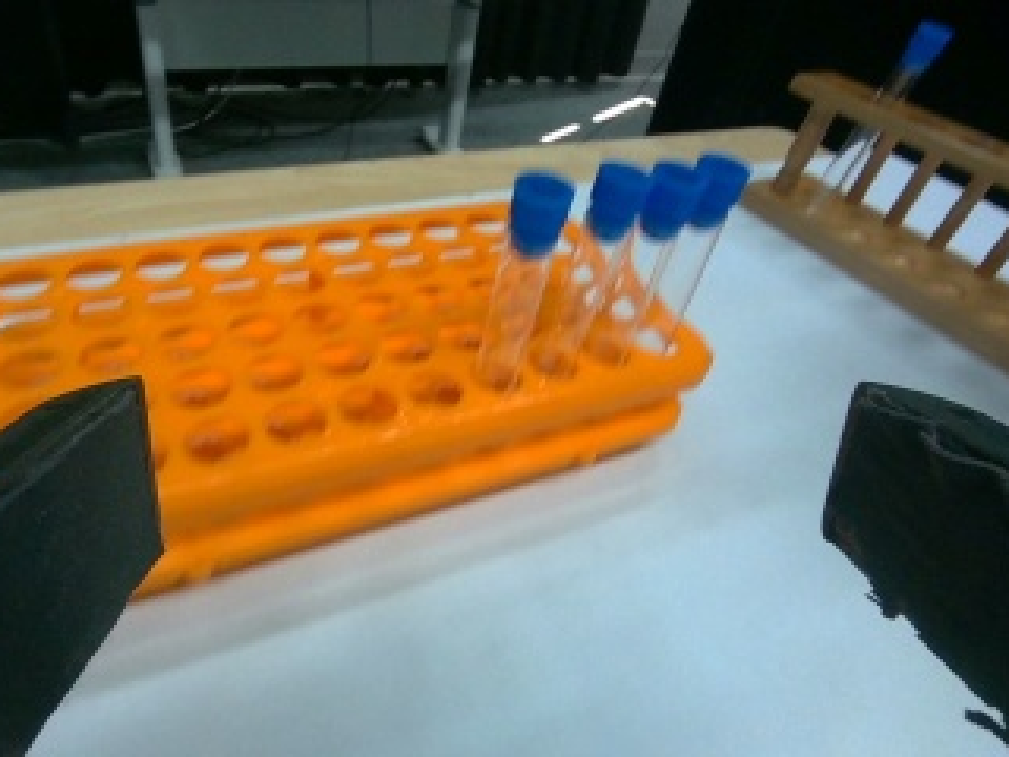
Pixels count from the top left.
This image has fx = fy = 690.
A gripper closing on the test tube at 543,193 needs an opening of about 1.5 centimetres.
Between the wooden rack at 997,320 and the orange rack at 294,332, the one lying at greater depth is the wooden rack.
